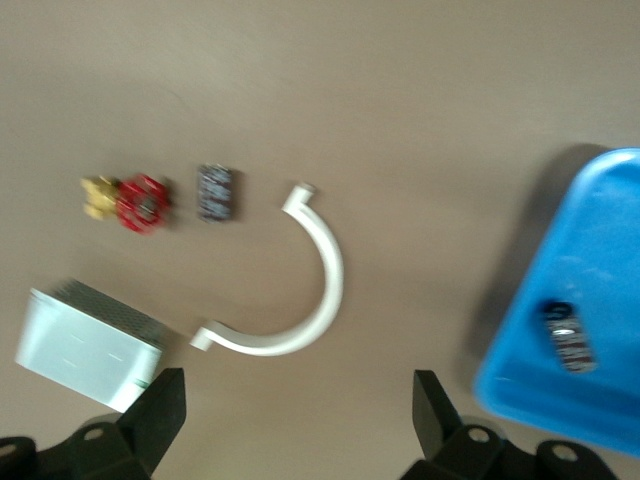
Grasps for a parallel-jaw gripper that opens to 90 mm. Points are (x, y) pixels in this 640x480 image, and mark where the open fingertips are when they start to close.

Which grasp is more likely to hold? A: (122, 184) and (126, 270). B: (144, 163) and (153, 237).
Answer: B

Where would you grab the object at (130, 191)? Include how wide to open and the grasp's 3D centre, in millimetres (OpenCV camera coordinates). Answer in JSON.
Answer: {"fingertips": [[147, 154], [148, 245]], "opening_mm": 86, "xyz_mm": [-162, -40, 356]}

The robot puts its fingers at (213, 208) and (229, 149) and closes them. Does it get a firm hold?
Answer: No

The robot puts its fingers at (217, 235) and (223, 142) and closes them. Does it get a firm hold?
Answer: Yes

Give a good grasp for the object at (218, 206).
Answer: [[197, 188], [245, 193]]

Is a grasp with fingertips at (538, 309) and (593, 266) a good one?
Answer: No

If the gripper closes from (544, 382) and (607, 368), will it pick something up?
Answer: No

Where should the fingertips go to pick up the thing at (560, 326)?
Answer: [[532, 340], [587, 325]]

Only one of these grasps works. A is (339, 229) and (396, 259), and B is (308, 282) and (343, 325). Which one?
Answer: B

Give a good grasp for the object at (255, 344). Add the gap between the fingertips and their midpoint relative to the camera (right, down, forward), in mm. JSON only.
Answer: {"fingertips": [[305, 304], [334, 324]], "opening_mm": 36, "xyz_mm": [-3, 69, 382]}

